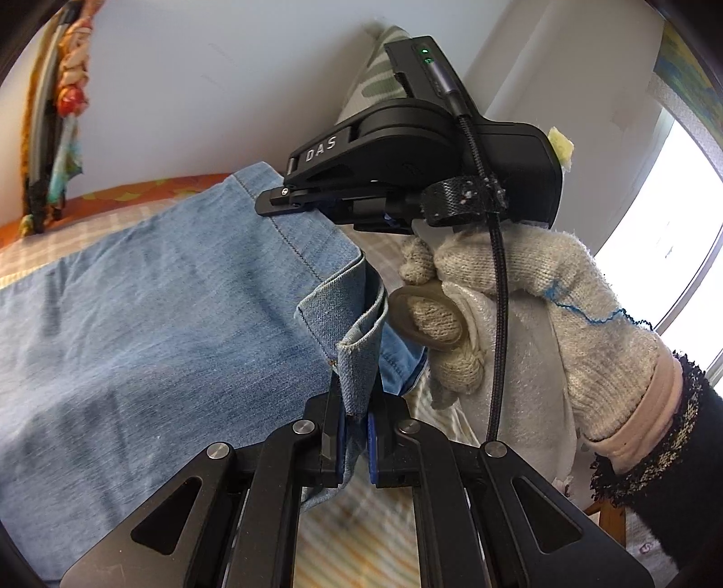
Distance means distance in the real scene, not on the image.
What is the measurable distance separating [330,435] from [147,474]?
140 millimetres

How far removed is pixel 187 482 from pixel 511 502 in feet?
0.272

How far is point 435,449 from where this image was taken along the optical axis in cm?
6.1

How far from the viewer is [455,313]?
101 millimetres

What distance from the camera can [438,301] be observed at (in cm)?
10.4

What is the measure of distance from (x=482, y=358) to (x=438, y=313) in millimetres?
25

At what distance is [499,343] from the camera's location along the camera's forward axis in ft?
0.291

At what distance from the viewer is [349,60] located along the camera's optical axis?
0.412 metres

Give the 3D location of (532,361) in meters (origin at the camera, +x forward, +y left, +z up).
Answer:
(0.092, -0.069, -0.024)

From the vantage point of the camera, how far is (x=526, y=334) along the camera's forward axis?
0.304 feet

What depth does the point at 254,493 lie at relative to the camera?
0.050m

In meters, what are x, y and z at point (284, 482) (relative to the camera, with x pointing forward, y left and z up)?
(0.054, 0.017, -0.043)

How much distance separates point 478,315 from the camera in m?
0.096

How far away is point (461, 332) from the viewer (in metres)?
0.100

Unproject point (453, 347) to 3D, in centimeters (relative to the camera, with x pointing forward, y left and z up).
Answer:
(10.2, -3.7, -1.8)
